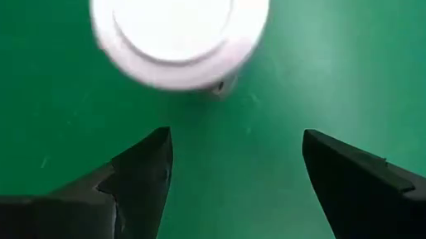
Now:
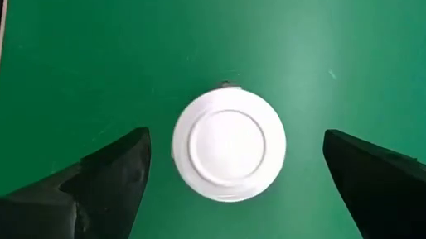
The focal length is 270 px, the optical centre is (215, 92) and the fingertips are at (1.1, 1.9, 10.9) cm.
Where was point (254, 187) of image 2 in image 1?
[230, 50]
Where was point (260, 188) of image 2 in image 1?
[240, 51]
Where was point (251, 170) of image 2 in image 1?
[221, 28]
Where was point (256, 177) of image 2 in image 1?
[229, 32]
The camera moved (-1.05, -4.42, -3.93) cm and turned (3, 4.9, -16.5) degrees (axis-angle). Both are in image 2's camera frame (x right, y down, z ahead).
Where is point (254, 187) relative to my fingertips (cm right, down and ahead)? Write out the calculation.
In image 1: (230, 50)
Lens distortion: small
Corrected for the turn = (230, 50) rotated by (-3, -4.9, 16.5) degrees = (216, 67)
Parallax in y = 67 − 187 = -120 px
Pixels from centre = 67 − 92 = -25 px
Depth = (focal length × move down − pixels from centre × move ahead) / parallax = (270 × (-4.42) − (-25) × (-3.93)) / (-120) = (-1193.4 − 98.25) / (-120) = -1291.65 / (-120) = 10.8 cm
Right of the camera = (x − centre x) × depth / focal length = (254 − 215) × 10.8 / 270 = 1.6 cm
Down from the camera = (y − centre y) × depth / focal length = (187 − 92) × 10.8 / 270 = 3.8 cm
From the fingertips = (right, down, depth) − fingertips = (1.6, 3.8, 10.8) − (1.1, 1.9, 10.9) = (0.5, 1.9, -0.1) cm
Is that point where the fingertips would close? maybe
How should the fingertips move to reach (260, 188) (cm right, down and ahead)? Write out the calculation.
In image 1: (240, 51)
Lens distortion: small
Corrected for the turn = (240, 51) rotated by (-3, -4.9, 16.5) degrees = (226, 71)
Parallax in y = 71 − 188 = -117 px
Pixels from centre = 71 − 92 = -21 px
Depth = (focal length × move down − pixels from centre × move ahead) / parallax = (270 × (-4.42) − (-21) × (-3.93)) / (-117) = (-1193.4 − 82.53) / (-117) = -1275.93 / (-117) = 10.9 cm
Right of the camera = (x − centre x) × depth / focal length = (260 − 215) × 10.9 / 270 = 1.8 cm
Down from the camera = (y − centre y) × depth / focal length = (188 − 92) × 10.9 / 270 = 3.9 cm
From the fingertips = (right, down, depth) − fingertips = (1.8, 3.9, 10.9) − (1.1, 1.9, 10.9) = (0.7, 2.0, 0.0) cm
Is that point where the fingertips would close? no
